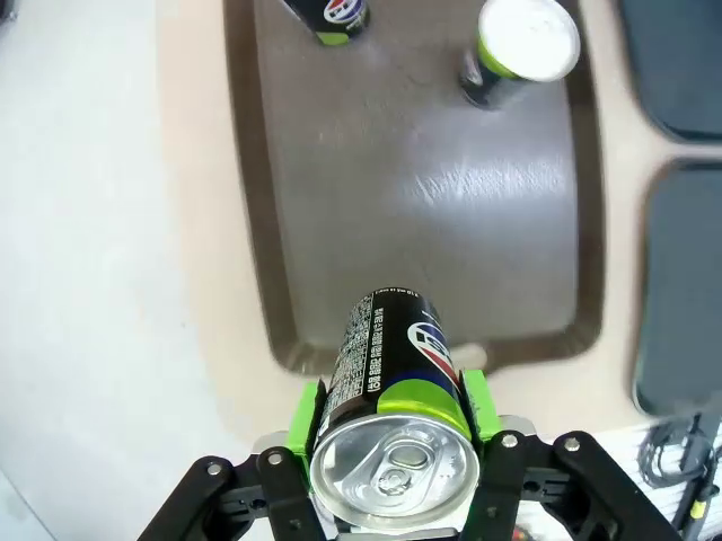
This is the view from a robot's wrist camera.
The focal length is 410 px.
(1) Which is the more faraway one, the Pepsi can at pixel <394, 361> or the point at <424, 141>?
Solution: The point at <424, 141>.
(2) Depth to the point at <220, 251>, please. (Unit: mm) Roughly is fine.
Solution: 362 millimetres.
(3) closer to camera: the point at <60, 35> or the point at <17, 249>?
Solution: The point at <60, 35>.
